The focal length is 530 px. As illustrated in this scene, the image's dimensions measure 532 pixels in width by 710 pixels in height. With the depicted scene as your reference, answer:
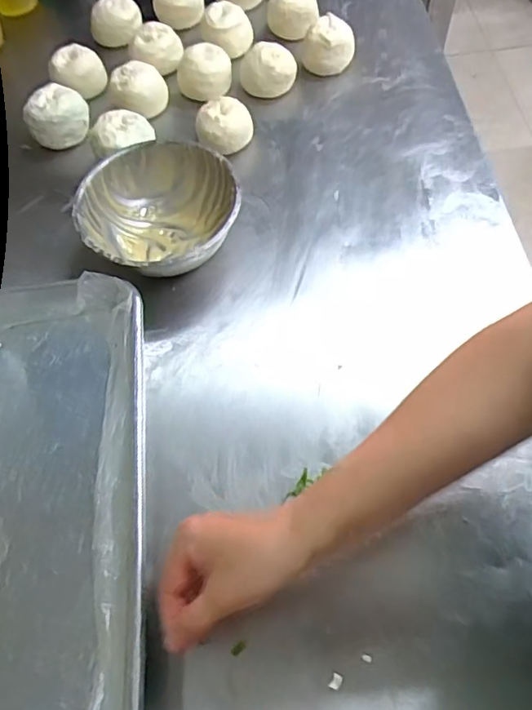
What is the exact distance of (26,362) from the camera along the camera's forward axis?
542 millimetres

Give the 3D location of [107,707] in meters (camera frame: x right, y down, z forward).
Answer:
(-0.113, 0.250, 0.376)

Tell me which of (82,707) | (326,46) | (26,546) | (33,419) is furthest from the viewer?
(326,46)

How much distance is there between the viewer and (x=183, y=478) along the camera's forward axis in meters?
0.480

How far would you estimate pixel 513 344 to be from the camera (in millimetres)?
317

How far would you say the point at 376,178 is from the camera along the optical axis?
0.625 metres

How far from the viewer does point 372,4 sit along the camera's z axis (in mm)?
802

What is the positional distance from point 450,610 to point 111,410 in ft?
1.094

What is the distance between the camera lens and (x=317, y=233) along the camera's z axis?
60.2cm

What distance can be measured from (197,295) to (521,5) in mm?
2430

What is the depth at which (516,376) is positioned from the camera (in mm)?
309

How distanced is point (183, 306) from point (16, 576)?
0.289 meters

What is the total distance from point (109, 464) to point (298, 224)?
332mm

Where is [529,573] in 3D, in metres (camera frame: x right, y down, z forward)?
(0.207, 0.171, 0.416)

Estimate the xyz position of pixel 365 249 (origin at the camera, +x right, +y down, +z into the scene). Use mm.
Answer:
(110, -116, 584)

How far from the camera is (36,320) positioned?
55.1 cm

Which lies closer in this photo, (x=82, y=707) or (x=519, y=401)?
(x=519, y=401)

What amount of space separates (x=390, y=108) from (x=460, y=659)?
0.615 meters

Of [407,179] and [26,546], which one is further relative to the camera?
[407,179]

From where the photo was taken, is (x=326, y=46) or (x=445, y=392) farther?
(x=326, y=46)

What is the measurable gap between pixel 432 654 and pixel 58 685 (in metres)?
0.284

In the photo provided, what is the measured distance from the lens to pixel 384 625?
1.361 ft

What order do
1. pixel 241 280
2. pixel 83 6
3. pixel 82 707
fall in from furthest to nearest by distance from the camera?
pixel 83 6
pixel 241 280
pixel 82 707
